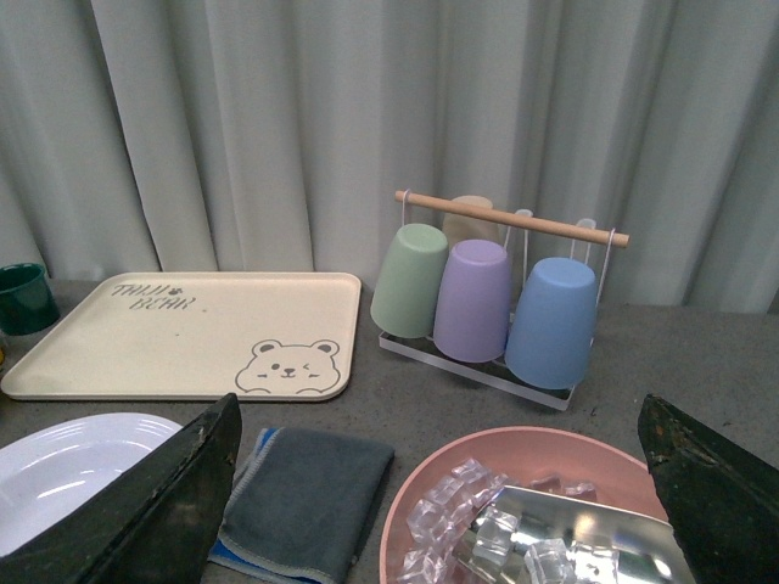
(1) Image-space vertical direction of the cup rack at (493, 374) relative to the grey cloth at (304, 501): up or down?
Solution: up
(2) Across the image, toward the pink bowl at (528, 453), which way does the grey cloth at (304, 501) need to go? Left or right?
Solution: right
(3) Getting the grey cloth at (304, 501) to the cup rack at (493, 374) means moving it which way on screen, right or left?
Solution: right
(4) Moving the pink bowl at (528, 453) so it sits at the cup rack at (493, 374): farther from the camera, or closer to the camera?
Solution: farther
